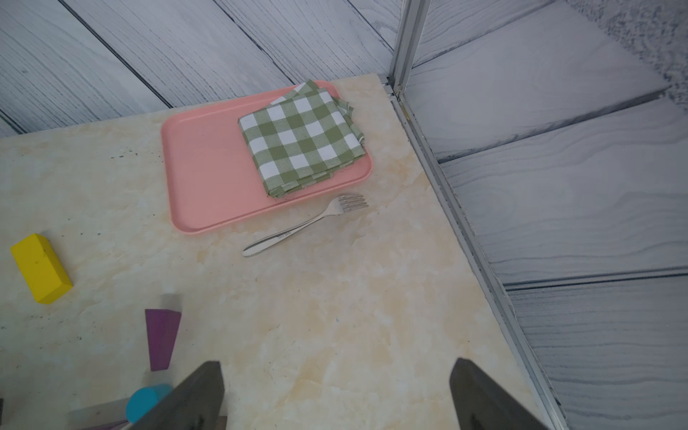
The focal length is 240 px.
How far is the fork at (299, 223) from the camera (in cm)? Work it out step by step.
Real size ≈ 18.3 cm
Edge pixels: (245, 247), (363, 196)
Size in the image = √((363 − 245)² + (247 − 196)²) = 129 px
Depth = focal length × real size / size in the image = 240 × 18.3 / 129 = 34.0 cm
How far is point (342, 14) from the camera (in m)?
0.394
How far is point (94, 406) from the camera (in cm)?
26.0
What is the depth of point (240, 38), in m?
0.390
